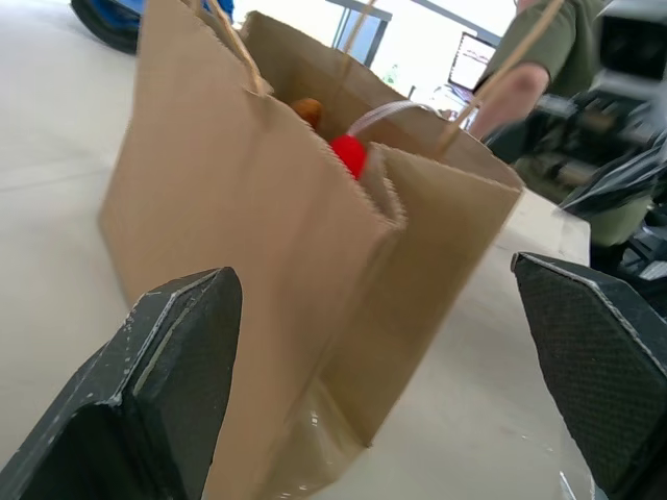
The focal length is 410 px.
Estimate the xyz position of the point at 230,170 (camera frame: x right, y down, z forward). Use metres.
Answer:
(-0.034, -0.027, 0.140)

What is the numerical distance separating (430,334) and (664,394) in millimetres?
108

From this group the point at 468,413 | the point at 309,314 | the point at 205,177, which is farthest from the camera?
the point at 468,413

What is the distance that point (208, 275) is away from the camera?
0.084m

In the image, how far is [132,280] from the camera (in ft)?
0.694

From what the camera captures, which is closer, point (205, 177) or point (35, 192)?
point (205, 177)

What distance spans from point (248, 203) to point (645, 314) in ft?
0.345

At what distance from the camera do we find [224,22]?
0.156m

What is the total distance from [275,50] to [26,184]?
0.592ft

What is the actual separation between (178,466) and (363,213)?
6.4 centimetres

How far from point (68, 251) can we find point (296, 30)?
0.180 metres

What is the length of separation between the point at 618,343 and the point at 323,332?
0.212 feet

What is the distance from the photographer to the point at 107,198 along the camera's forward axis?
24.0 centimetres

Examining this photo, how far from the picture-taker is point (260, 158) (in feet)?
0.420

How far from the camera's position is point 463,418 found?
0.769 ft

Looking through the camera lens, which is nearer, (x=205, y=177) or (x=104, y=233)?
(x=205, y=177)

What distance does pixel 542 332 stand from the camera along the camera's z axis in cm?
8.7

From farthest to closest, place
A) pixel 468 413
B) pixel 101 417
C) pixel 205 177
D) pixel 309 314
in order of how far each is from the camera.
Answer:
1. pixel 468 413
2. pixel 205 177
3. pixel 309 314
4. pixel 101 417

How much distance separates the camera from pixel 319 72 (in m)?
0.235

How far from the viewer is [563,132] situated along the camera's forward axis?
0.227 m

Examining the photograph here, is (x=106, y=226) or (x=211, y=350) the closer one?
(x=211, y=350)

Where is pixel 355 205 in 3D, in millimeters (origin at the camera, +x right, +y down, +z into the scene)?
(6, -11, 101)

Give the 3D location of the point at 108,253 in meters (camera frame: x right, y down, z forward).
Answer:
(-0.130, 0.002, 0.239)
